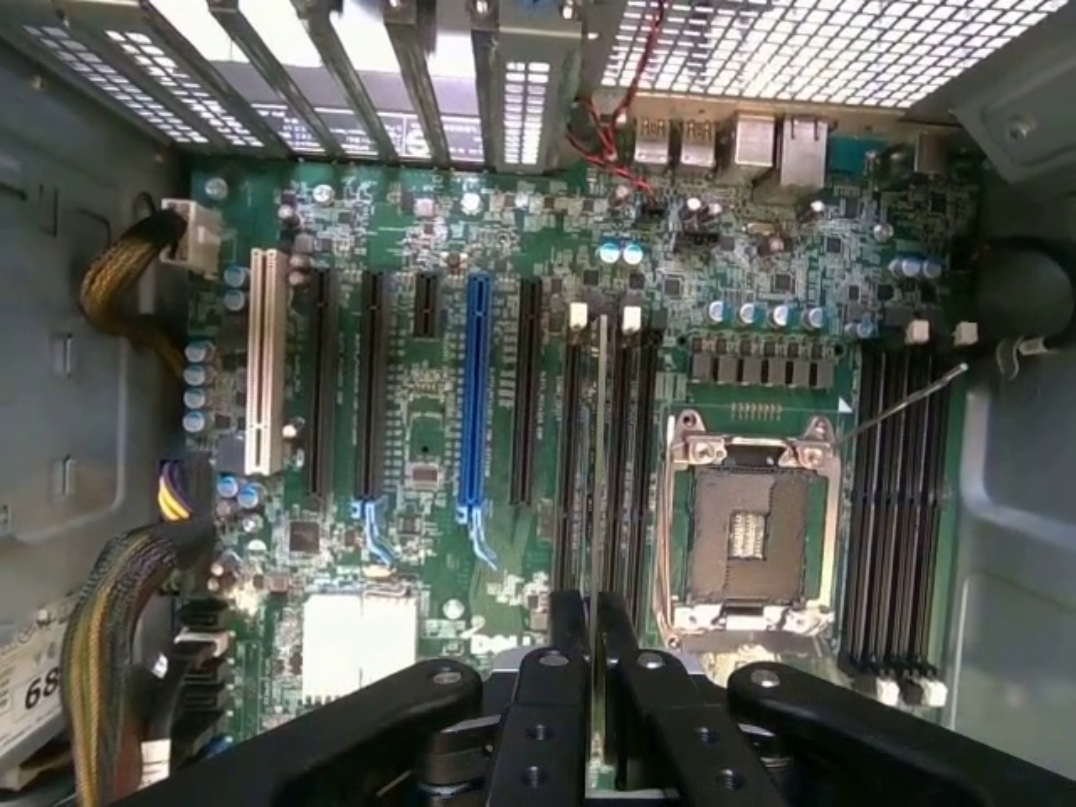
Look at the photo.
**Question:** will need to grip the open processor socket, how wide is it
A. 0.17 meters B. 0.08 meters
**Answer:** B

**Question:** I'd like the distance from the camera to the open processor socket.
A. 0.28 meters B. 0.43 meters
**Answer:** A

